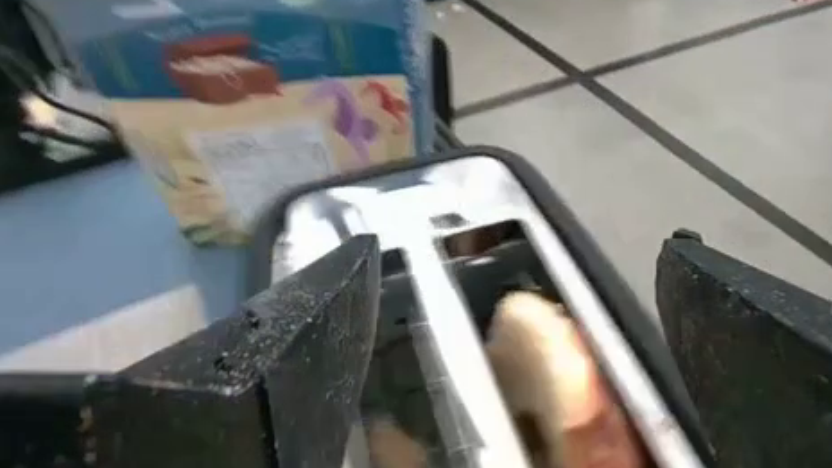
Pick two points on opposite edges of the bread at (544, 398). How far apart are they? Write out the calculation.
Real span ≈ 2.7 cm
Opposite edges: (512, 413), (602, 371)
Span in pixels = √((602 - 512)² + (413 - 371)²) = 99 px
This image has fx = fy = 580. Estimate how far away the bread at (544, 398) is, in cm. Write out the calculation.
Depth = focal length × real span / span in pixels = 580 × 2.7 / 99 = 15.8 cm
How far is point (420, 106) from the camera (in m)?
0.392
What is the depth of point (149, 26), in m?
0.333
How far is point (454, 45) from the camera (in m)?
2.499
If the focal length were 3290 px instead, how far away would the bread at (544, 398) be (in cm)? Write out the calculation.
Depth = focal length × real span / span in pixels = 3290 × 2.7 / 99 = 89.7 cm
